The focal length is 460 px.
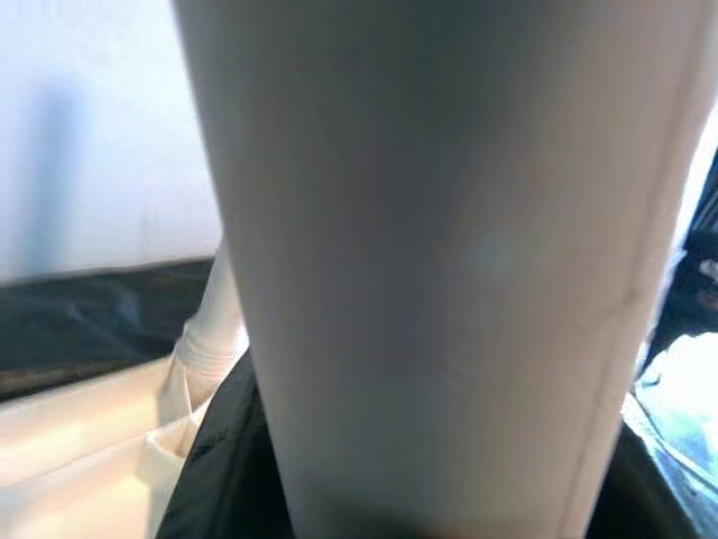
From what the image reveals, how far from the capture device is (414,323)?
0.05m

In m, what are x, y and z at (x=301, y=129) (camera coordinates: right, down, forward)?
(-0.006, -0.013, 0.044)

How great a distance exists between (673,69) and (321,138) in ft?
0.10

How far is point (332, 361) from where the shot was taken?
5.4 cm

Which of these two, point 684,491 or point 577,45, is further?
point 684,491

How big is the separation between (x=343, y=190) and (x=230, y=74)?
1.7cm

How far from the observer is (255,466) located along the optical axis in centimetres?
6.0

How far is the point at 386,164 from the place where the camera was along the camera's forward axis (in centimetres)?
4.2

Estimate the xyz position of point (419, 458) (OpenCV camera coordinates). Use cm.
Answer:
(0.7, 2.4, 5.5)

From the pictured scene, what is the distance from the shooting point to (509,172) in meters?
0.04

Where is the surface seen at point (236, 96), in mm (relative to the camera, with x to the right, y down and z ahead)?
(-13, -17, 47)

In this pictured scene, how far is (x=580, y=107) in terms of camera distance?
0.128 feet

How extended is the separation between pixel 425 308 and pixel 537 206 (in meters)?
0.01

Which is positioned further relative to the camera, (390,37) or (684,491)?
(684,491)

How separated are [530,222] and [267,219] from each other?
0.03 meters

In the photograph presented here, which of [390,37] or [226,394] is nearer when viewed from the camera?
[390,37]

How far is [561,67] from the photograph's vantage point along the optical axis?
1.49 inches

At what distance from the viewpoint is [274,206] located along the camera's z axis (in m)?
0.05

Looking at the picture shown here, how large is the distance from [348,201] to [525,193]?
17mm

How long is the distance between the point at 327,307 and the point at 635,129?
0.114 feet

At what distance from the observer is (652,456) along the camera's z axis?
62 millimetres
